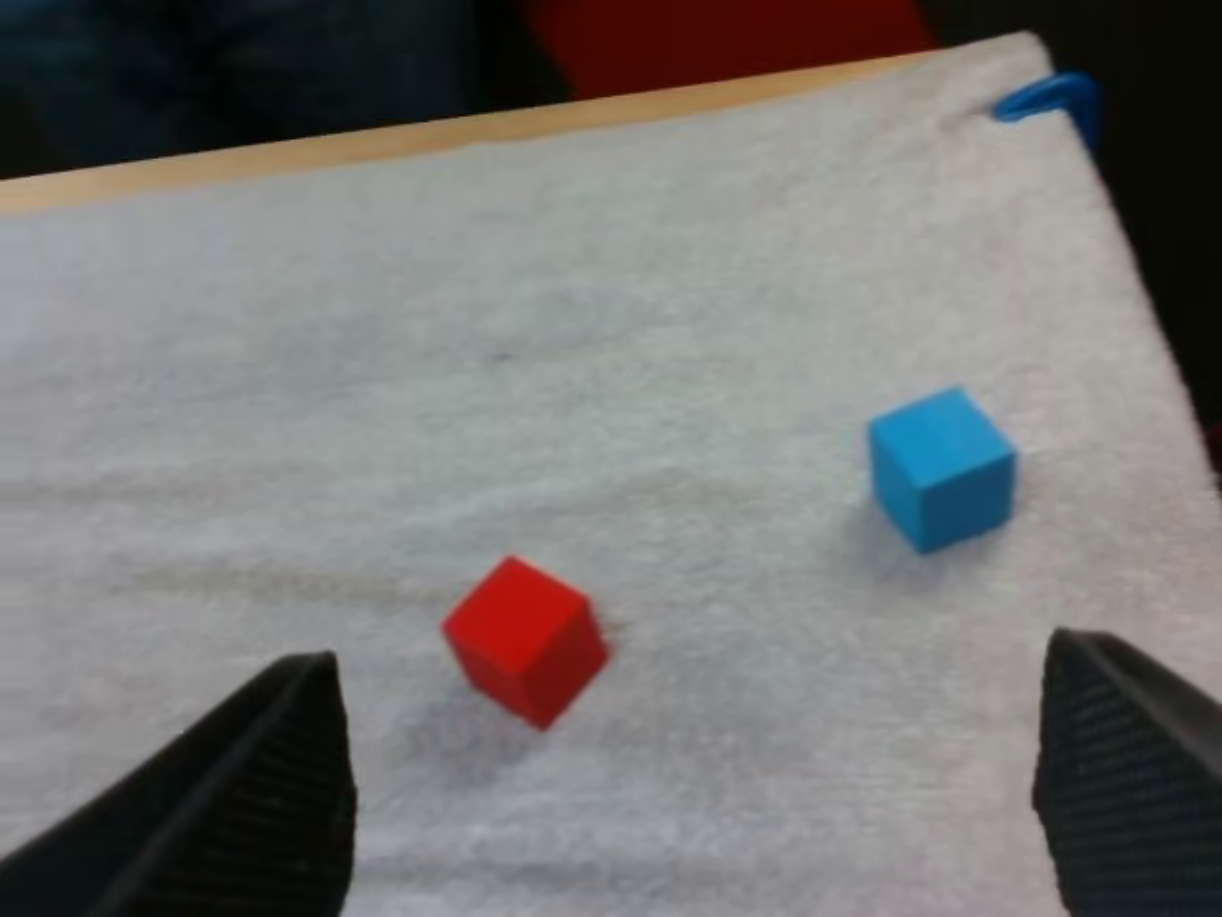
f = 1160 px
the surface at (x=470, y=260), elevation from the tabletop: 0 mm
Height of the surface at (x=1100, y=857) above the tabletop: 248 mm
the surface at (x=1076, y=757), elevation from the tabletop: 248 mm
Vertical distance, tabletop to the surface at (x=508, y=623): 35 mm
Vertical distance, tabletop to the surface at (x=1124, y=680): 258 mm
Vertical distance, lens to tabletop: 348 mm
